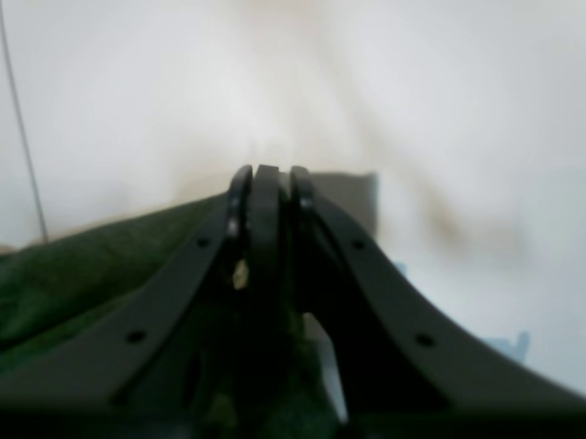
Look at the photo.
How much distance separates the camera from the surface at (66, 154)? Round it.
5 in.
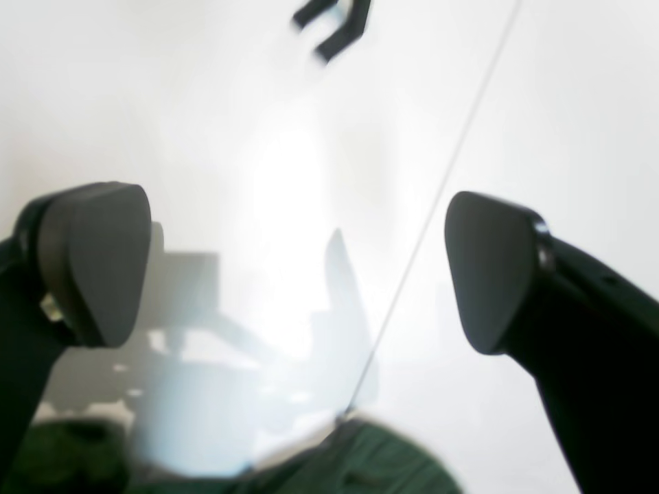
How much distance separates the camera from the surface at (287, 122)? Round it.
8 in.
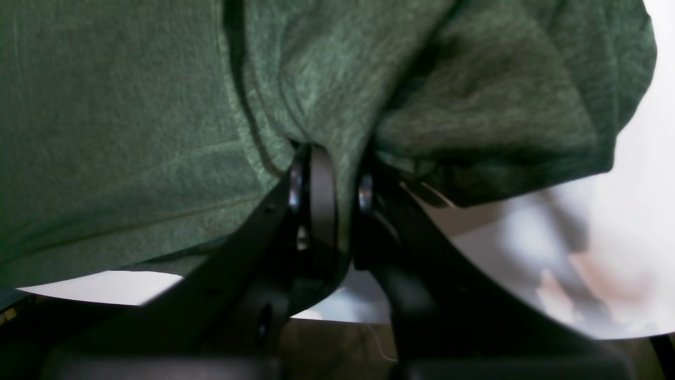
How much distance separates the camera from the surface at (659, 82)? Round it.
3 in.
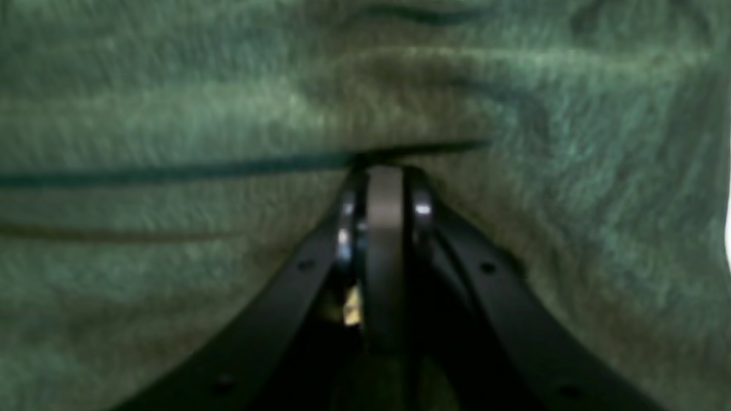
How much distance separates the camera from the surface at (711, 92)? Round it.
4 in.
